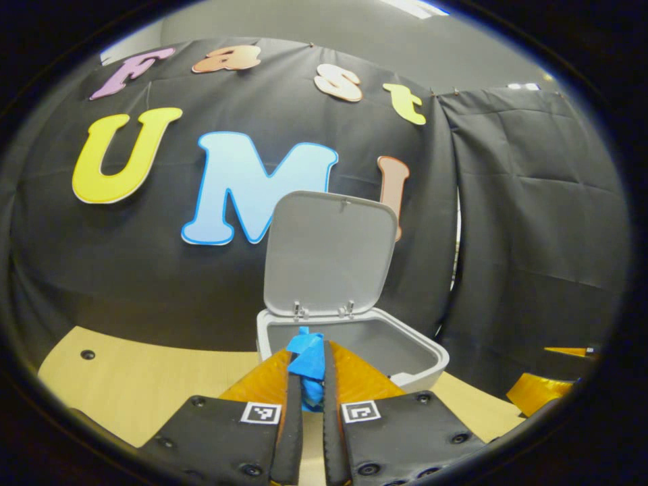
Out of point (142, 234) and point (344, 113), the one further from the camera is point (344, 113).
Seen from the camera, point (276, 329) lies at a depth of thirty centimetres.
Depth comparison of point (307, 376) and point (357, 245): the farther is point (357, 245).
